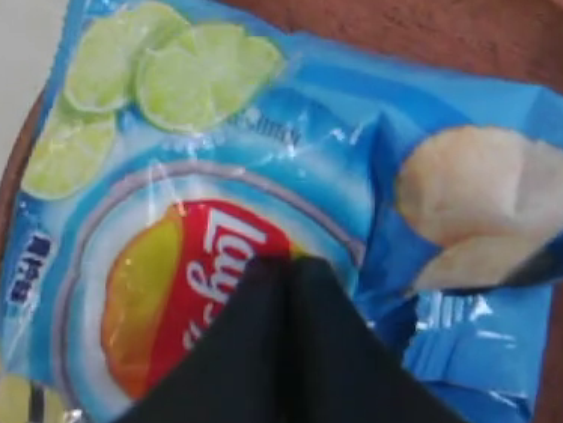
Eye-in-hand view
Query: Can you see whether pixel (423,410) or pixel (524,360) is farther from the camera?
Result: pixel (524,360)
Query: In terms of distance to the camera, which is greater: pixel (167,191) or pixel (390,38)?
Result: pixel (390,38)
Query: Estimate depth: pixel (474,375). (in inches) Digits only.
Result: 4.8
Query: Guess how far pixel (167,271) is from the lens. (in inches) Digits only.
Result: 4.6
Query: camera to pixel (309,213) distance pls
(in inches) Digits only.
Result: 4.6
